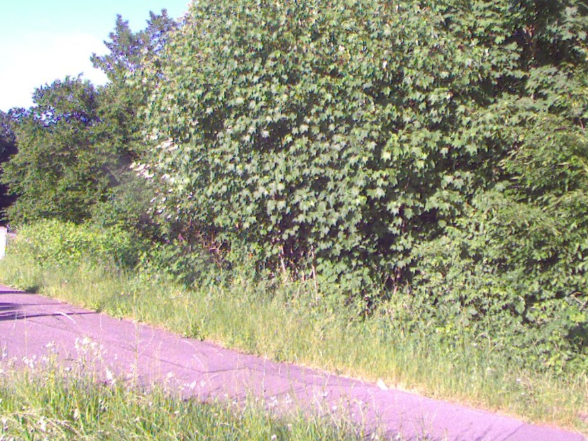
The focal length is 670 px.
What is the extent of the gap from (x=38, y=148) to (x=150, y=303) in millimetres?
19244

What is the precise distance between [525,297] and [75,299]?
7633 mm

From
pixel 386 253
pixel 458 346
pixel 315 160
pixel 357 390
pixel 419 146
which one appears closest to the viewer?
pixel 357 390

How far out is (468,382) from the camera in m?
7.35

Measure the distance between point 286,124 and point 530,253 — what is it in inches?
152

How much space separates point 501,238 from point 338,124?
2707 millimetres

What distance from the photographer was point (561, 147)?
7967 millimetres

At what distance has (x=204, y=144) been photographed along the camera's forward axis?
11.5m

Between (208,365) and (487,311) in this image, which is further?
(487,311)

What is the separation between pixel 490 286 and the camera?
8949 mm

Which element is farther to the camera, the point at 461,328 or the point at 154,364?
the point at 461,328

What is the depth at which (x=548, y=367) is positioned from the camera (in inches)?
303

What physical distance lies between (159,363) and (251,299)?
3627 millimetres

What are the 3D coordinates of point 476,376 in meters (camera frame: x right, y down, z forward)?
(2.19, 1.81, 7.96)

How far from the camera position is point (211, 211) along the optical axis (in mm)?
12727

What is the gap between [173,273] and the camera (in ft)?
39.1

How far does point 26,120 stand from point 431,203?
23.2 meters

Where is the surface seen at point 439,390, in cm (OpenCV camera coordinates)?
(159, 179, 722)

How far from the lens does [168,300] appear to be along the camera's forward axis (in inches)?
447

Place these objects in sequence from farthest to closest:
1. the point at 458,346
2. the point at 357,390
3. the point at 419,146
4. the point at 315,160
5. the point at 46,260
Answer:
the point at 46,260
the point at 315,160
the point at 419,146
the point at 458,346
the point at 357,390

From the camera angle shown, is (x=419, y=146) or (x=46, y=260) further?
(x=46, y=260)

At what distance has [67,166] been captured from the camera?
91.1 ft

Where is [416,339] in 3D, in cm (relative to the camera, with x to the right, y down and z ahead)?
(164, 154, 887)
